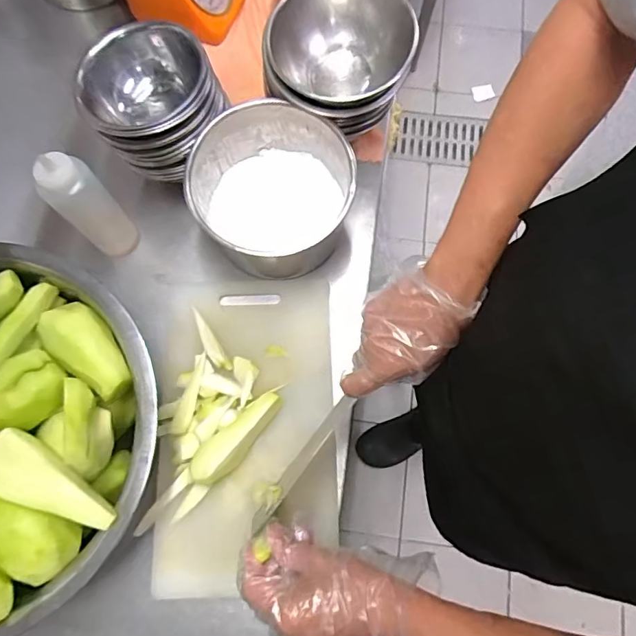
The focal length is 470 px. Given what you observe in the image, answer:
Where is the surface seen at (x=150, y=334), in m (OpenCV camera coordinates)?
(-0.218, 0.022, 0.613)

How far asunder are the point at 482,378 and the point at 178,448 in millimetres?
358

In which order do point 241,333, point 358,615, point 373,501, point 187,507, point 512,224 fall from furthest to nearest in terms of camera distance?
point 373,501
point 241,333
point 187,507
point 512,224
point 358,615

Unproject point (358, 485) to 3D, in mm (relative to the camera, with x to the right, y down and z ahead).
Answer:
(120, 491, 1385)

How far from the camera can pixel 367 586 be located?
37.5 cm

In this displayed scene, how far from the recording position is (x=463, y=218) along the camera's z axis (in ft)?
1.363

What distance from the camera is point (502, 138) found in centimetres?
39.3

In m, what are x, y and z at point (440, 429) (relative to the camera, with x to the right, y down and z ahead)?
(0.133, 0.121, 0.511)

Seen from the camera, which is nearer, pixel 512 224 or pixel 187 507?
pixel 512 224

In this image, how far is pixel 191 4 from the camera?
0.702 metres

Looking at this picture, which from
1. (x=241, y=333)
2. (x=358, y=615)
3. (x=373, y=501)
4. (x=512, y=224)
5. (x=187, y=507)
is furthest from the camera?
(x=373, y=501)

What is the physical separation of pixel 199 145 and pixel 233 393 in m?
0.299

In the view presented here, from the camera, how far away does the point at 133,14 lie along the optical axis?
31.51 inches

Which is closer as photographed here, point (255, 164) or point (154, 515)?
point (154, 515)

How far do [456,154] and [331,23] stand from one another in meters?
1.330

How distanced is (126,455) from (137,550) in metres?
0.119

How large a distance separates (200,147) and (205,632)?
1.817 feet

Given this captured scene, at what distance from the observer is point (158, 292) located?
0.632m

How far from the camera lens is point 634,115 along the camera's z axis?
253 mm

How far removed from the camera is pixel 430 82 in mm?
1877

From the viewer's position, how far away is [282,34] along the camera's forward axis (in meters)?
0.567

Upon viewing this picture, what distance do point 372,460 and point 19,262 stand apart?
45.03 inches

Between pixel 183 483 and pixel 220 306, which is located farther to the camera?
pixel 220 306
